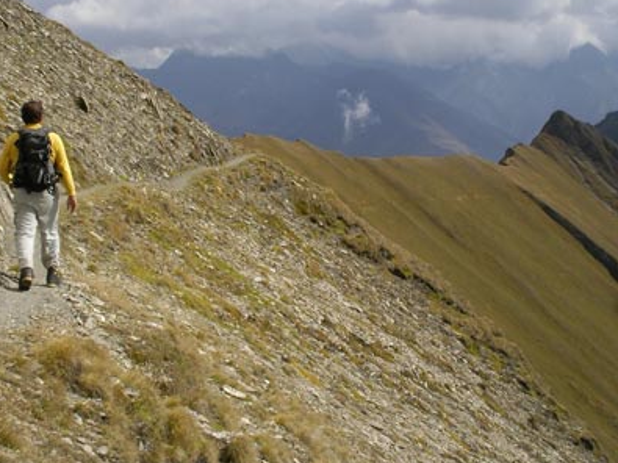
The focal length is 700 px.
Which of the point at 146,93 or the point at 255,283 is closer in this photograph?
the point at 255,283

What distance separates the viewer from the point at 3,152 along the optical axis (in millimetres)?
17455

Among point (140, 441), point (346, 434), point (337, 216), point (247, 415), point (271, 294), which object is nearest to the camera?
point (140, 441)

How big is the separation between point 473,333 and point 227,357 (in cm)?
3696

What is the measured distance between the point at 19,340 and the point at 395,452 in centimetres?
1458

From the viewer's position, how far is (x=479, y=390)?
4673cm

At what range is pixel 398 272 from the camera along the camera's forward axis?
175 ft

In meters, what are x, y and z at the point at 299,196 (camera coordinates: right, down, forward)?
(-0.72, -2.65, 52.43)

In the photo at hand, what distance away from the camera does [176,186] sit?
4300 cm

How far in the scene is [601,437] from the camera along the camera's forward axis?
77194mm

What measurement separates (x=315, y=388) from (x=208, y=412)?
9.98 meters

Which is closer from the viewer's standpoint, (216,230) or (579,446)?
(216,230)

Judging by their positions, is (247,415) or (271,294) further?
(271,294)

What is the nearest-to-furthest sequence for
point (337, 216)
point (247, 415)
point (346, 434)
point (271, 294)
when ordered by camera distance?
point (247, 415) → point (346, 434) → point (271, 294) → point (337, 216)

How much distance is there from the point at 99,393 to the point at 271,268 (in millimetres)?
25109

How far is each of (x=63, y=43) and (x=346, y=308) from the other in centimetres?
3023

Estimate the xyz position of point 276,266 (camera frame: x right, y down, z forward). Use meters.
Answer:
(-1.84, 1.94, 39.16)

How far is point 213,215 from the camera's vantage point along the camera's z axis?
41043 millimetres

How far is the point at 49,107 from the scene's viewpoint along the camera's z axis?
4061 centimetres

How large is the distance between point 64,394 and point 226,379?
621 centimetres

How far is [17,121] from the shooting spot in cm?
3239

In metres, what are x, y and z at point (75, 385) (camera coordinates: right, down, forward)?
(-4.35, 2.87, 13.15)

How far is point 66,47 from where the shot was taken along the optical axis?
51.8 metres
